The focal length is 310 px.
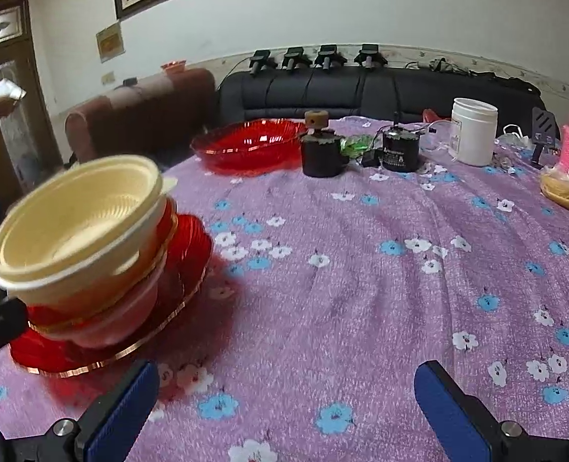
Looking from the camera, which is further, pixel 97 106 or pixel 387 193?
pixel 97 106

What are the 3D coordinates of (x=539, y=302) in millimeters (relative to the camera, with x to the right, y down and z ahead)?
(221, 53, 194)

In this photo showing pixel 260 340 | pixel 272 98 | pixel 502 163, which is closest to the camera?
pixel 260 340

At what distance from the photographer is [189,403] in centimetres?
16.3

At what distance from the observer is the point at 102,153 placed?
1157mm

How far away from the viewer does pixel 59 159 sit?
8.494 feet

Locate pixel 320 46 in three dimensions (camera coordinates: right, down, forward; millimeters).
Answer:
(193, -1029, 1482)

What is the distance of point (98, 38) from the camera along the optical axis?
6.031 ft

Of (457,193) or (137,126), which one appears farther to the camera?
(137,126)

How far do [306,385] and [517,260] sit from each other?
0.241m

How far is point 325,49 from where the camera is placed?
1.455 m

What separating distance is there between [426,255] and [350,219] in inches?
3.69

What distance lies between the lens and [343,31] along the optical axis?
1412 mm

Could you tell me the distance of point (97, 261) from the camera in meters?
0.143

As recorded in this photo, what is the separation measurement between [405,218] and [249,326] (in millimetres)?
208

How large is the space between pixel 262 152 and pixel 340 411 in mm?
378

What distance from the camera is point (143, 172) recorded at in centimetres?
21.9

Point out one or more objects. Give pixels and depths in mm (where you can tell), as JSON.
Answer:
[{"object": "bagged bun", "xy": [563, 187]}, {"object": "white jar", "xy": [472, 132], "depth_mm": 424}, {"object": "black motor", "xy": [401, 152], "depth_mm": 421}, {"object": "table", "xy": [392, 277], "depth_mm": 246}, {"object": "black pot", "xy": [323, 154], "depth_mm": 417}]
